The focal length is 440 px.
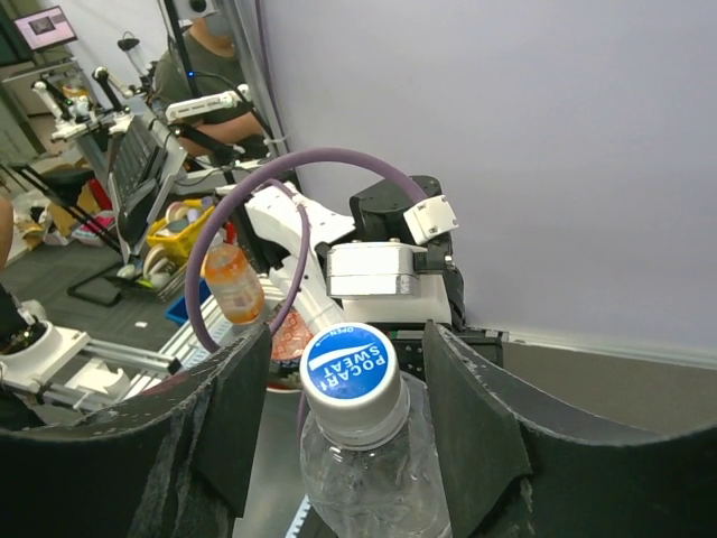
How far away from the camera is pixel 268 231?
20.25 inches

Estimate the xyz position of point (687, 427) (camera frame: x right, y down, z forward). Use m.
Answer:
(0.438, 0.206, 0.578)

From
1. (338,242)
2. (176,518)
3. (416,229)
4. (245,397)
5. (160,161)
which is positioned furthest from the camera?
(160,161)

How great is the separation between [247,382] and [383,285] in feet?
0.324

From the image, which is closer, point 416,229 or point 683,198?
point 416,229

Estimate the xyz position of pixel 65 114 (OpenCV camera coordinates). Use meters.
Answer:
(-1.943, -1.047, 2.880)

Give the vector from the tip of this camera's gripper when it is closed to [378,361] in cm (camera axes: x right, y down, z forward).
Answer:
(0.9, 0.5, -2.2)

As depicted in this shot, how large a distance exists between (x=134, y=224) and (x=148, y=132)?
22.0 cm

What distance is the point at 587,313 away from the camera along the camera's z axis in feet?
2.466

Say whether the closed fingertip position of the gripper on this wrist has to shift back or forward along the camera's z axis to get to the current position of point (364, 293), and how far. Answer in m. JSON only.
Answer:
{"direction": "forward", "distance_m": 0.051}

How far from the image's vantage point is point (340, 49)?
2.098 feet

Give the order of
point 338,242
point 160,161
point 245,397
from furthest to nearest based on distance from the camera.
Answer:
point 160,161
point 338,242
point 245,397

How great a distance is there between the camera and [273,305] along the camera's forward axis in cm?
96.2

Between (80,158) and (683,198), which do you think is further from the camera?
(80,158)

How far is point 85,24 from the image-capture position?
2975 millimetres

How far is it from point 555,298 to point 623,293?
0.104 metres

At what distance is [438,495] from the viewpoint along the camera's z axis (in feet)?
0.515

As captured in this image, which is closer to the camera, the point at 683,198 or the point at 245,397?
the point at 245,397

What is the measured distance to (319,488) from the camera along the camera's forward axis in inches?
6.32

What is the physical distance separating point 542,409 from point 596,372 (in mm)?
695

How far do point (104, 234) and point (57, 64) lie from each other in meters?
1.307

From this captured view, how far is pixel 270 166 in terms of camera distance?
0.208 metres

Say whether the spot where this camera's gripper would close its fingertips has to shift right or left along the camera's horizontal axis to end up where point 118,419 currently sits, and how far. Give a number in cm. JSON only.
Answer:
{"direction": "left", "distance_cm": 3.6}

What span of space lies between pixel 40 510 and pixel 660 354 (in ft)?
2.771

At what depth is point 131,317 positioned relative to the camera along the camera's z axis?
2.426 m

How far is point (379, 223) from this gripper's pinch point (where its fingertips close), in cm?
14.1

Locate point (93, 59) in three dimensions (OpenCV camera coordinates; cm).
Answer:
(-189.7, -152.3, 310.9)
